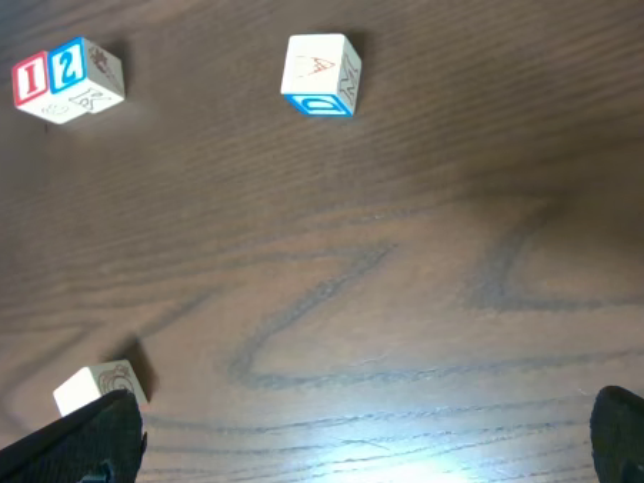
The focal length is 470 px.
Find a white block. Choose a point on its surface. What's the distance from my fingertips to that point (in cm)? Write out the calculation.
Where the fingertips would meet: at (358, 425), depth ≈ 9.5 cm
White block: at (322, 77), depth ≈ 22.3 cm
Forward = object depth − fingertip depth = 22.3 − 9.5 = 12.8 cm
Right of the fingertips ≈ -1.8 cm
Down from the fingertips ≈ -12.0 cm
Straight-line distance = √(forward² + right² + down²) = √(12.8² + (-1.8)² + (-12.0)²) = 17.6 cm
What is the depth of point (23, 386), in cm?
30.5
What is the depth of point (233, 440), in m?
0.252
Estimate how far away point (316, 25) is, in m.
0.259
